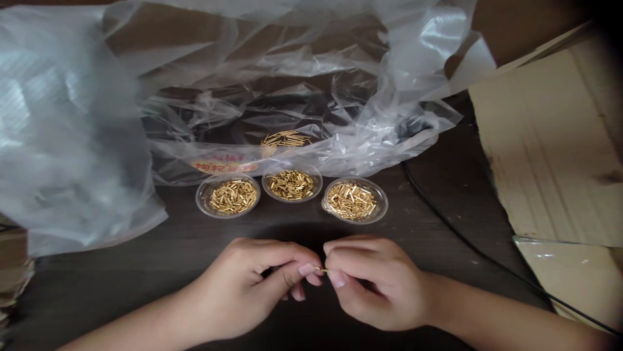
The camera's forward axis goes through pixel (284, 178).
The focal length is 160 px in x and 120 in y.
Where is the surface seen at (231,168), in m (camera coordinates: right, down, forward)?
(-0.078, -0.019, 0.229)

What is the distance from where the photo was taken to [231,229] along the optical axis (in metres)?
0.209

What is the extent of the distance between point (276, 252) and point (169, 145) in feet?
0.710

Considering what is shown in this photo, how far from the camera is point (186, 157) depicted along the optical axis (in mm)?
211

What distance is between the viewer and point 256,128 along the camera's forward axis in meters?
0.267

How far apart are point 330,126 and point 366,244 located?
0.236 meters

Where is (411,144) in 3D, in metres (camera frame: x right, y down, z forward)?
(0.135, -0.047, 0.167)

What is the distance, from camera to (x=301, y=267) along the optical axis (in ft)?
0.467

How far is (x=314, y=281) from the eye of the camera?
5.93 inches

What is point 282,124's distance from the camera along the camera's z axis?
26.9cm

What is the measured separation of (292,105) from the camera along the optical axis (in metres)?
0.263

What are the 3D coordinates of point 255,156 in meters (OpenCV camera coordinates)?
(-0.044, -0.043, 0.242)

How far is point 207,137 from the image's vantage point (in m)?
0.276

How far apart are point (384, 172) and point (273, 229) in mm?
204

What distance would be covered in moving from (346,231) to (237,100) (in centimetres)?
29.4

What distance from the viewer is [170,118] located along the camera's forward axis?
21.6 centimetres
